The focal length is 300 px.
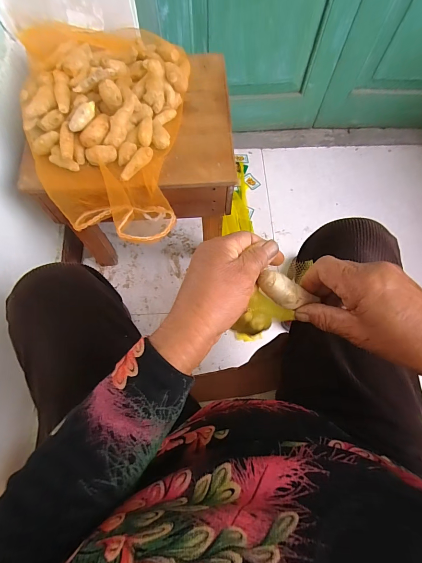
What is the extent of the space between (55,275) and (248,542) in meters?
0.36

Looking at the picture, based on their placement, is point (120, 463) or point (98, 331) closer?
point (120, 463)

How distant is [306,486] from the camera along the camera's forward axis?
0.694 feet

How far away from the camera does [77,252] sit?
0.93 metres

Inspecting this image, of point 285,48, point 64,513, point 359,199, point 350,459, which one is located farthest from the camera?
point 359,199

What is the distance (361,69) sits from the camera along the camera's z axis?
36.40 inches

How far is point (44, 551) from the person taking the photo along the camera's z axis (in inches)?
7.56

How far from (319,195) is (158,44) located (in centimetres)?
64.5

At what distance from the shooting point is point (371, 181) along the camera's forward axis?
1.04 meters

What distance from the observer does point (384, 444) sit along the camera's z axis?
333 millimetres

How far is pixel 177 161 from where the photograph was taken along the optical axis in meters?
0.56

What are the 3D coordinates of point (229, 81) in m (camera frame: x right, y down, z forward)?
(0.057, -0.622, 0.935)

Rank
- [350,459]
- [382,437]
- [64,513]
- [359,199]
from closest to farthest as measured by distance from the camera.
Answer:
1. [64,513]
2. [350,459]
3. [382,437]
4. [359,199]

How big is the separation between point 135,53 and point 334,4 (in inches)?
22.39

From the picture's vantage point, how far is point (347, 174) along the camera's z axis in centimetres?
104.8

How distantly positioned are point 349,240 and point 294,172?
2.396ft

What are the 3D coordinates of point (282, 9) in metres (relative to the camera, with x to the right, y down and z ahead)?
(0.185, -0.707, 0.781)

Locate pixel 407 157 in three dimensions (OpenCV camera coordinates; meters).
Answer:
(0.714, -0.452, 1.090)

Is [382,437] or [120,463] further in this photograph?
[382,437]

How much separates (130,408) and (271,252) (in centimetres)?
16.9

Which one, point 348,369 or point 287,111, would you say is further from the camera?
point 287,111

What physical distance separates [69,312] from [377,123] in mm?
1249

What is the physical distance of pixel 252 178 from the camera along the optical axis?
1046 millimetres
